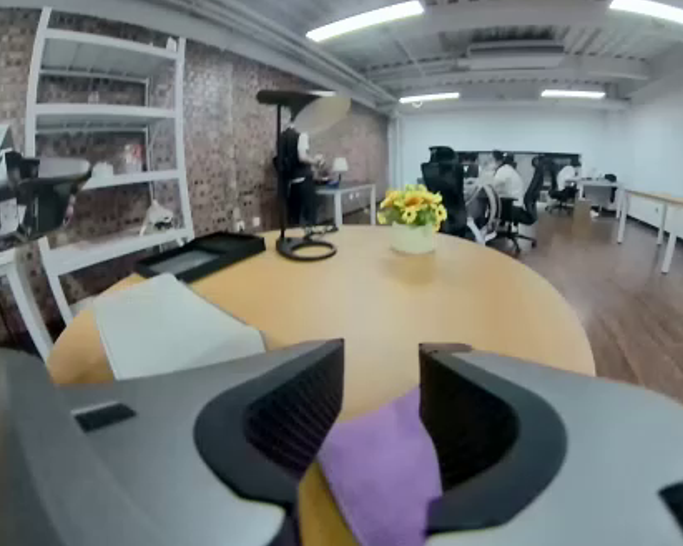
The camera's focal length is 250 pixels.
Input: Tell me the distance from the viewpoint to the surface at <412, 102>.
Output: The distance from the camera to the surface at <412, 102> is 4.35 meters.
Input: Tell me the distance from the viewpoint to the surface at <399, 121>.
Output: The distance from the camera to the surface at <399, 121> is 4.73 meters.
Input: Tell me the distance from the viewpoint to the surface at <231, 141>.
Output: The distance from the camera to the surface at <231, 141> is 2.46 meters.
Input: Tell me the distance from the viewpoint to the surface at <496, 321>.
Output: The distance from the camera to the surface at <496, 321> is 0.35 meters.
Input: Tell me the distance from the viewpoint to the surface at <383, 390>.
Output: The distance from the camera to the surface at <383, 390> is 0.27 meters.
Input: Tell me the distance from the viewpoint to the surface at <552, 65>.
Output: The distance from the camera to the surface at <552, 65> is 2.07 meters.
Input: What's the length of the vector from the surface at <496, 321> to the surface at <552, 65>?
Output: Taking depth into account, the surface at <496, 321> and the surface at <552, 65> are 4.50 meters apart.
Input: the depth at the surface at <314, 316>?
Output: The surface at <314, 316> appears at a camera distance of 0.42 meters.
